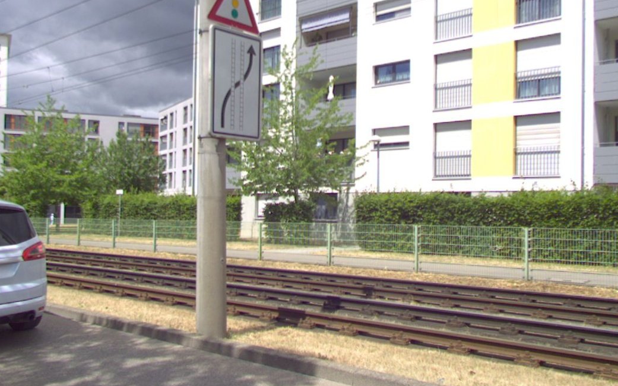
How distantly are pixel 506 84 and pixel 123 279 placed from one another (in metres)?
15.8

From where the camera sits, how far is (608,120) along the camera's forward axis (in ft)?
70.7

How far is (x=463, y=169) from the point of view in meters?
23.6

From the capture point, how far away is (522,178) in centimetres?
2188

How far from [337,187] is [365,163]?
1.39 metres

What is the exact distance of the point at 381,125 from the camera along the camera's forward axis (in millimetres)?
25758

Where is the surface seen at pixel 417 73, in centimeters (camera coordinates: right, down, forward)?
(447, -480, 2474)

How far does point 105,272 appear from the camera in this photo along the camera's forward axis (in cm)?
1593

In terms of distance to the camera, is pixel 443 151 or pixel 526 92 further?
pixel 443 151

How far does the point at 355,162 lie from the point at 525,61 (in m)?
7.15

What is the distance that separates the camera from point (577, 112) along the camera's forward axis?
2083 centimetres

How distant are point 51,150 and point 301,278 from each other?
2367cm

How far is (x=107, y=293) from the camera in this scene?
11286 mm

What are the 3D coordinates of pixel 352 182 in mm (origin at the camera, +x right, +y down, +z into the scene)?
(1732, -422, 23639)

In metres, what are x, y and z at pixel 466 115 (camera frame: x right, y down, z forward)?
(6.10, -2.91, 23.33)

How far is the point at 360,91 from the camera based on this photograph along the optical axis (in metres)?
26.5

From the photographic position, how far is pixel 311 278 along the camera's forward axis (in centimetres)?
1388

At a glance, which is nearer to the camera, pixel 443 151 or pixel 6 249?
pixel 6 249

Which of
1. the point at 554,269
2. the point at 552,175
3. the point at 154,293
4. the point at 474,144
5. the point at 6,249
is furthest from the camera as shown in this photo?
the point at 474,144

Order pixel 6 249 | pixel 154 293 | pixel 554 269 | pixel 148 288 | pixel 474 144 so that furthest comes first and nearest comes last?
pixel 474 144 → pixel 554 269 → pixel 148 288 → pixel 154 293 → pixel 6 249

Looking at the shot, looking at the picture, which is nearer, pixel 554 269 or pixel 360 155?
pixel 554 269

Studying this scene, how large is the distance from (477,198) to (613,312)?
29.6ft

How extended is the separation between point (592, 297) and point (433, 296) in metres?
3.06
